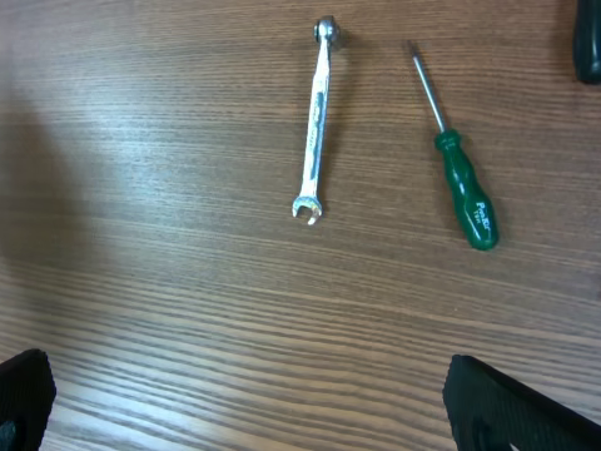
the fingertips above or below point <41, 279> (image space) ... below
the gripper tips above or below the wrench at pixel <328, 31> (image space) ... below
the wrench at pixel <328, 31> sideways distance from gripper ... right: 1.9 inches
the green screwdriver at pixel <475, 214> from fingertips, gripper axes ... right: 5.1 inches; down: 0.8 inches; forward: 5.6 inches
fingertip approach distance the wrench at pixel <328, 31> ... 7.9 inches
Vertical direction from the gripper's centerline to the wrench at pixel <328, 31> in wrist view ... up
